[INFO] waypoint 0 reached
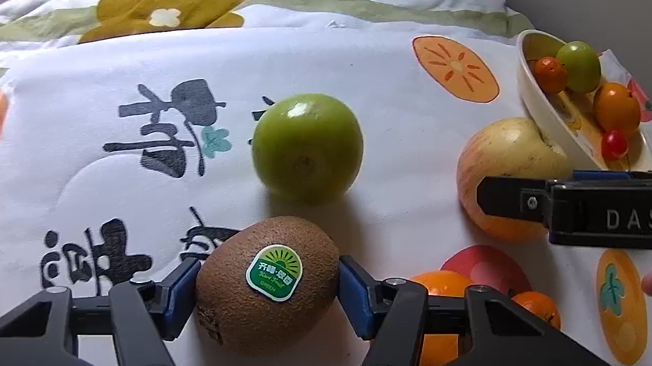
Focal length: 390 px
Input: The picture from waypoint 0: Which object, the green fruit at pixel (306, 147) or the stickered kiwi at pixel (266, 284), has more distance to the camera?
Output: The green fruit.
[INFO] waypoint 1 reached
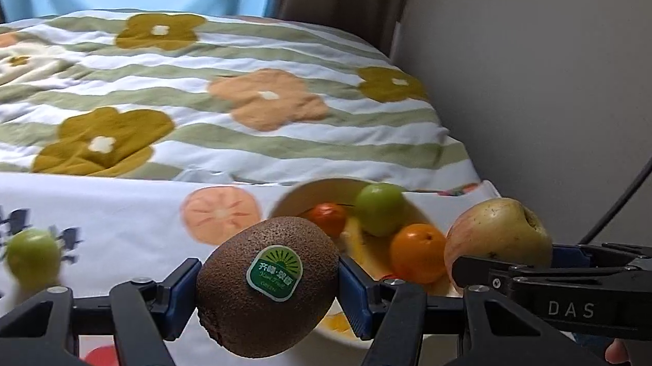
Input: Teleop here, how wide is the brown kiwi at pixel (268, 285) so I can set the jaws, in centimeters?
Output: Approx. 5.5 cm.
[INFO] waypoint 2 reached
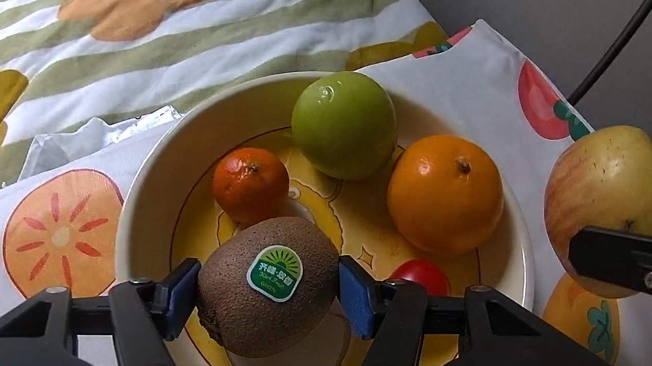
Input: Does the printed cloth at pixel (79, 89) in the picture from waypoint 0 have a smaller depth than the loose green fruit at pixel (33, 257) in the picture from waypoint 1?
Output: Yes.
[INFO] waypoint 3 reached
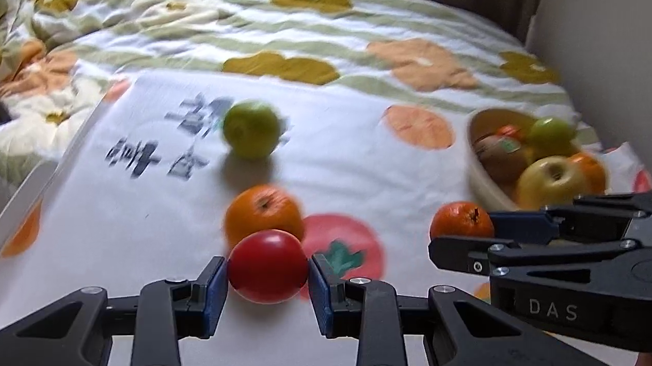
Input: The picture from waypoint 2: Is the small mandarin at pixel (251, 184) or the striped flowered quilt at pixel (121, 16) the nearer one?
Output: The small mandarin.
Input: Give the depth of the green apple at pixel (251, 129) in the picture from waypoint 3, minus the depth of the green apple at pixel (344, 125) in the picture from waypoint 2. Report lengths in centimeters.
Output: 14.4 cm.
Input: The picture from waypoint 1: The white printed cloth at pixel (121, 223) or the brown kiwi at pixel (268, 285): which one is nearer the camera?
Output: The brown kiwi.
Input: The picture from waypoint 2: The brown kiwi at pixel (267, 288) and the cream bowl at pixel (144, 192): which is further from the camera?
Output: The cream bowl.
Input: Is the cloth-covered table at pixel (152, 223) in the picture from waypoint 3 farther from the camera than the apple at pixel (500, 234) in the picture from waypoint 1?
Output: Yes.
